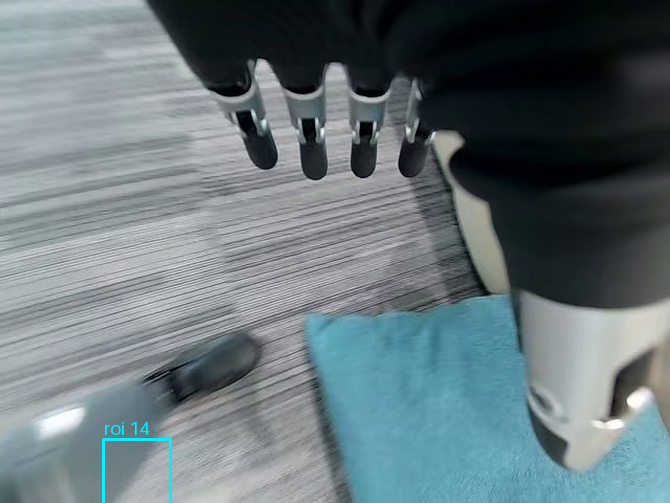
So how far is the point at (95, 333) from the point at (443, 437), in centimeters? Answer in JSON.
{"estimate_cm": 44.6}

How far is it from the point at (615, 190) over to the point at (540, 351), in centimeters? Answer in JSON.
{"estimate_cm": 3.7}

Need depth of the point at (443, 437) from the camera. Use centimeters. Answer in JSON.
{"estimate_cm": 29.7}

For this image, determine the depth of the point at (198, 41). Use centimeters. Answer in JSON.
{"estimate_cm": 7.3}

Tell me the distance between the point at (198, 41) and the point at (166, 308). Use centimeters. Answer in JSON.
{"estimate_cm": 45.3}

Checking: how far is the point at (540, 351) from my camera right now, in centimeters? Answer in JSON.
{"estimate_cm": 7.1}

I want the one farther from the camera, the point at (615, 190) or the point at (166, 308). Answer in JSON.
{"estimate": "point at (166, 308)"}

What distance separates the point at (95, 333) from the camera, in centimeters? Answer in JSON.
{"estimate_cm": 43.7}

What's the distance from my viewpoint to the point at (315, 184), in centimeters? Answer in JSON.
{"estimate_cm": 54.1}

